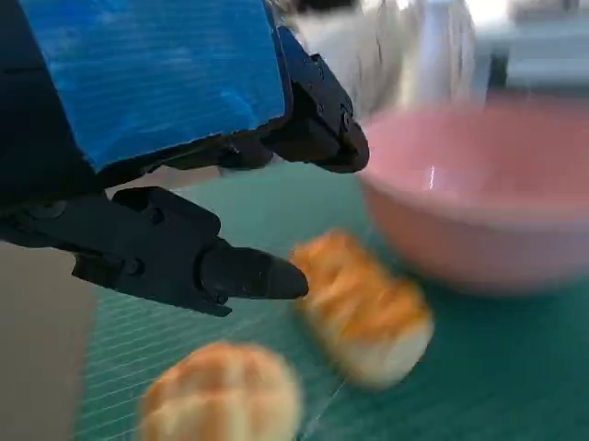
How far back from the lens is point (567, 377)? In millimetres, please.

Its depth is about 204 mm.

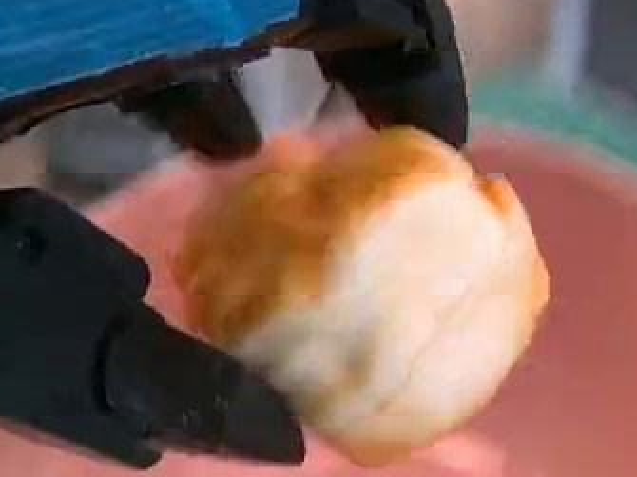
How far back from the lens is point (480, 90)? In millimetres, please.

Its depth is about 489 mm.

